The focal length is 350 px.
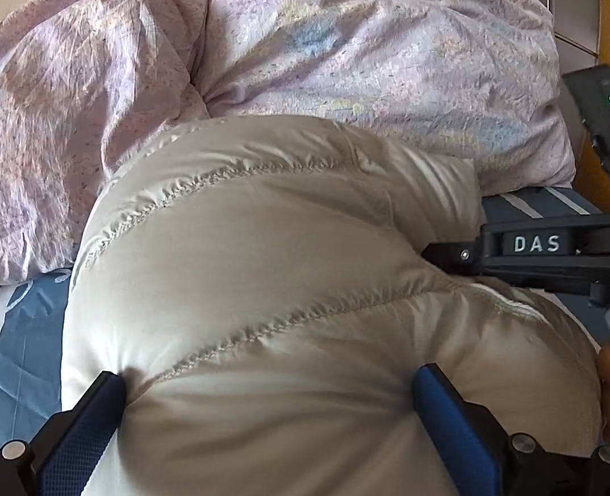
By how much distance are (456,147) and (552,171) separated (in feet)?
0.772

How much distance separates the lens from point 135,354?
107 mm

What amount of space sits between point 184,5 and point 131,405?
0.373 meters

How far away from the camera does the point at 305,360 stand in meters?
0.102

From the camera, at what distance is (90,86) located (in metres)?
0.262

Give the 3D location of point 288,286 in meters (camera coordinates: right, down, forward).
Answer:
(-0.005, 0.012, 0.115)

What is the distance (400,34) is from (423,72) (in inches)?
2.04

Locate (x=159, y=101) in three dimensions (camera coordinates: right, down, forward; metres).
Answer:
(-0.133, -0.141, 0.290)

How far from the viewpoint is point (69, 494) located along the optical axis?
0.187 ft

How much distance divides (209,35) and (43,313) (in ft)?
1.098

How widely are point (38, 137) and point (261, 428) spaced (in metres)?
0.313

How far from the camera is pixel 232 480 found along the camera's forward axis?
0.081m

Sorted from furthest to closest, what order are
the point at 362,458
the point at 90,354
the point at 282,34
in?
the point at 282,34
the point at 90,354
the point at 362,458

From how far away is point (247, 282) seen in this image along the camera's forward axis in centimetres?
11.5

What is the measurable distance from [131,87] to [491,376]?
1.107ft

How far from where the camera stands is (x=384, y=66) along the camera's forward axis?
13.61 inches

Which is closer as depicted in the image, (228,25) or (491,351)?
(491,351)

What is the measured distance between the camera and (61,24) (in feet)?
0.785

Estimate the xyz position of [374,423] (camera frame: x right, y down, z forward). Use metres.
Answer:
(0.023, 0.055, 0.099)

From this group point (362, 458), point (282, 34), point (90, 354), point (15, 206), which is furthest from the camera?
point (282, 34)

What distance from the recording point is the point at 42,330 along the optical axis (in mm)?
239

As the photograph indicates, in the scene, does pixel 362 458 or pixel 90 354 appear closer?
pixel 362 458

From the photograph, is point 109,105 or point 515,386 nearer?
point 515,386
